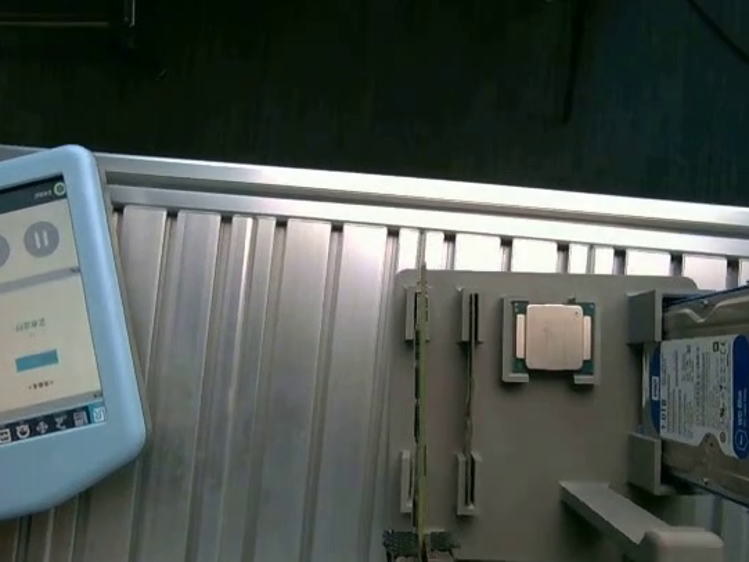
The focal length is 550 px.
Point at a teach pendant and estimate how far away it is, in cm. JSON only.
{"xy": [21, 334], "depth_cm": 35.0}
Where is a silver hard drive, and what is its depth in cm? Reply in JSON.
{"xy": [727, 402], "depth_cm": 26.5}
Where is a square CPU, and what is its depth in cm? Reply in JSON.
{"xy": [555, 337], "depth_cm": 35.6}
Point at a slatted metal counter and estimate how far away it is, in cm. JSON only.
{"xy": [270, 417], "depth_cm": 37.8}
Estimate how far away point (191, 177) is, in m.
0.388
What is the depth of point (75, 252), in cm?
35.0
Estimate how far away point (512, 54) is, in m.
1.285
